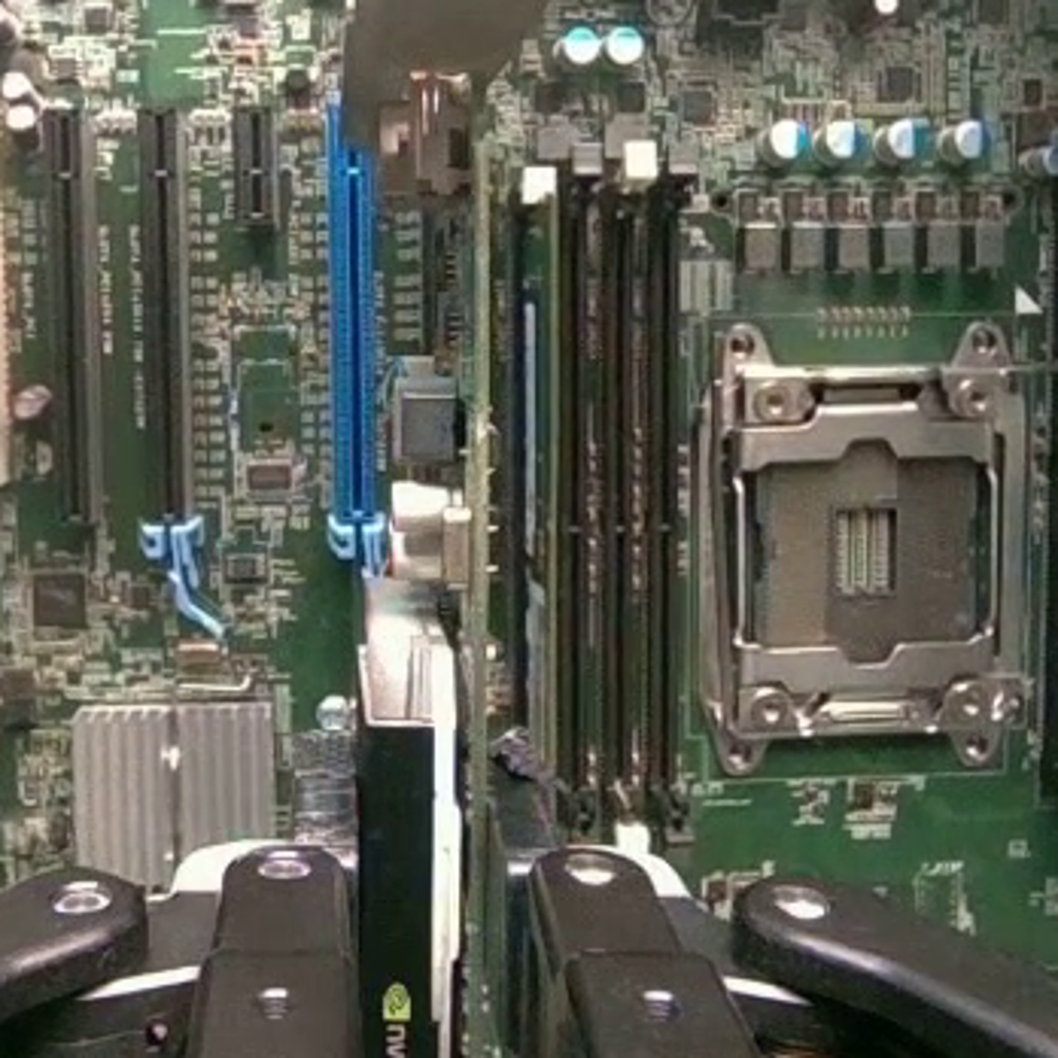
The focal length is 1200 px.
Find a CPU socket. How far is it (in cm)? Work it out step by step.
Location: (864, 497)
Endpoints: (860, 367), (865, 735)
Apparent size = sqrt((865 - 860)^2 + (735 - 367)^2) = 368 px
True size: about 8.4 cm
Distance = focal length * true size / apparent size = 1200 * 8.4 / 368 = 27.4 cm
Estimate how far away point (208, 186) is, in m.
0.26
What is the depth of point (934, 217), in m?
0.27
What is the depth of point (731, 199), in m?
0.27
